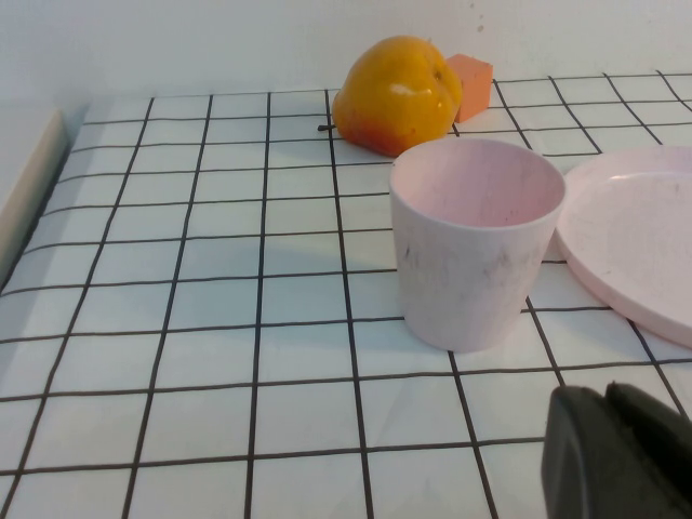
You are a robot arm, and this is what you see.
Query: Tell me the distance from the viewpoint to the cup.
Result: roughly 27.3 centimeters
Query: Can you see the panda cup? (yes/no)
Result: no
